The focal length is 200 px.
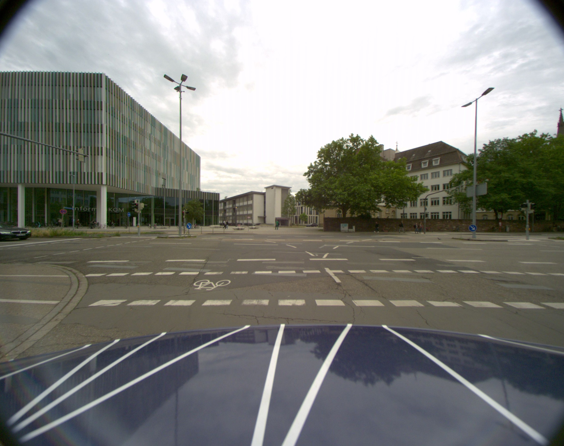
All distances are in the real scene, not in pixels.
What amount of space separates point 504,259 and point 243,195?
68.1 meters

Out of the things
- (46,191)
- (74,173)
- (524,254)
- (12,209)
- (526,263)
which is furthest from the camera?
(46,191)

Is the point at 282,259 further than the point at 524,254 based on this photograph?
No

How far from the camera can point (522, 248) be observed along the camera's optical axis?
38.2 feet

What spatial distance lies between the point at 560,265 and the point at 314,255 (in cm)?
918

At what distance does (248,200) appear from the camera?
67722 millimetres

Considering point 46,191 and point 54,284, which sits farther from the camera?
point 46,191

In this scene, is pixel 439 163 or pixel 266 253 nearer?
pixel 266 253

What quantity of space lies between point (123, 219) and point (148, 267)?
2035 inches

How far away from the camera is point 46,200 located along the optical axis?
39.8 m

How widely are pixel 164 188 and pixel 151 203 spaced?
485 cm

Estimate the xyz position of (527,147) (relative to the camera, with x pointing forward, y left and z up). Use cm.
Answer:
(3546, -4385, 1390)

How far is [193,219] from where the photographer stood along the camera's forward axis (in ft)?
124

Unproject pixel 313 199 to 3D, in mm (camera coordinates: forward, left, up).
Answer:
(33164, -5089, 4284)

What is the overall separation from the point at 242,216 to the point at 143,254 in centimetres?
6467

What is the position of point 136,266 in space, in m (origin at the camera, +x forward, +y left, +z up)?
(7.39, 5.46, -1.55)

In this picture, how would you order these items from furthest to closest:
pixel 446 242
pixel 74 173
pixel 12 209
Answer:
pixel 12 209, pixel 74 173, pixel 446 242

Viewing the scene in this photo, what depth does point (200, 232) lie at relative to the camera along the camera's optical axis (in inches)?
1202

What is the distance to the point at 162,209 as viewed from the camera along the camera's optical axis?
51.4 metres

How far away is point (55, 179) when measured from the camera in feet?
116

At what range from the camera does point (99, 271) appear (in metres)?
6.85

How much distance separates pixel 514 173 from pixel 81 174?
242 ft

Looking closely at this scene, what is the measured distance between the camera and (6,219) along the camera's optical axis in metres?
44.2
